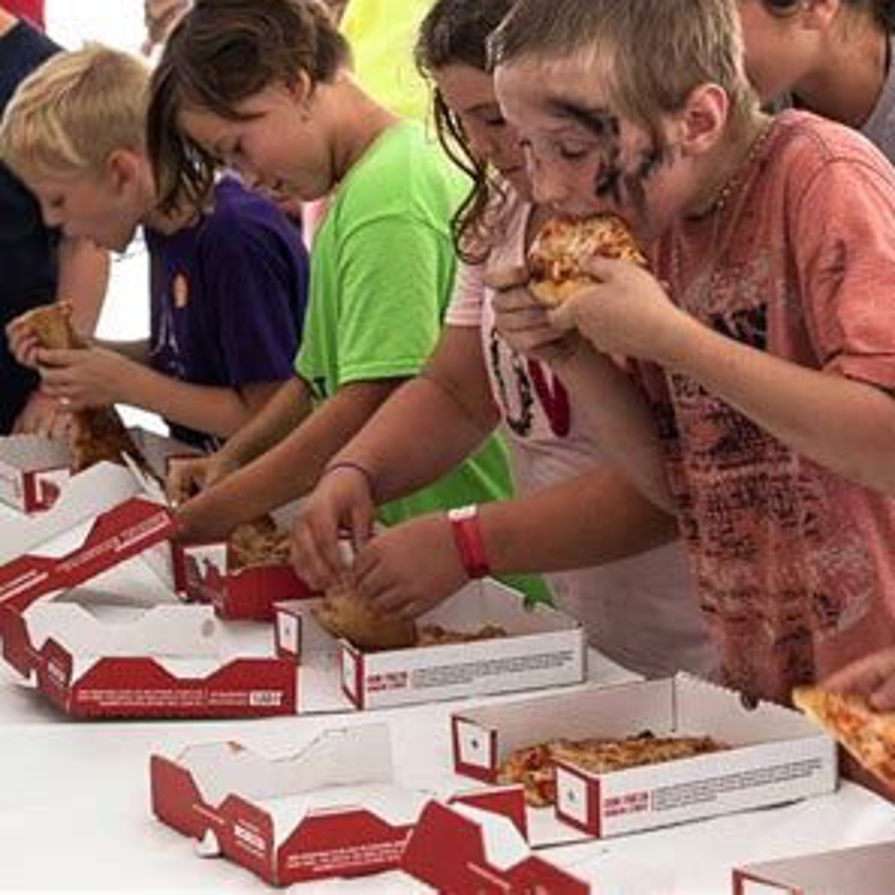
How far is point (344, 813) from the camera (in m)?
1.88
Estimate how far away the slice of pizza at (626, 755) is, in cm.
196.2
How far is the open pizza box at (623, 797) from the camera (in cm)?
191.2
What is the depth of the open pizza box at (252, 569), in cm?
253.7
